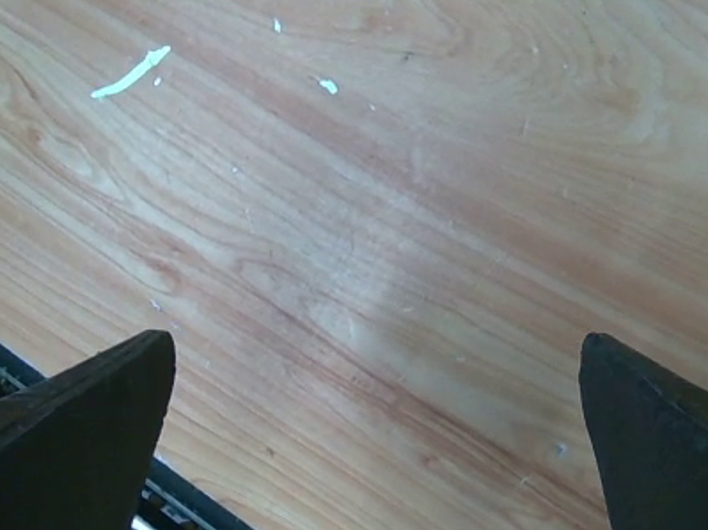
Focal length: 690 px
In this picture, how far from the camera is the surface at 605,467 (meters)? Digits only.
0.131
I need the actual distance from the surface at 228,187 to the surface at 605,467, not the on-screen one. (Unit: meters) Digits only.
0.145
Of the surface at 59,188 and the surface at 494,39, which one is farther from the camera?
surface at 59,188
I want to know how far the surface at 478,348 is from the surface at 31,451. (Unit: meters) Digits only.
0.130
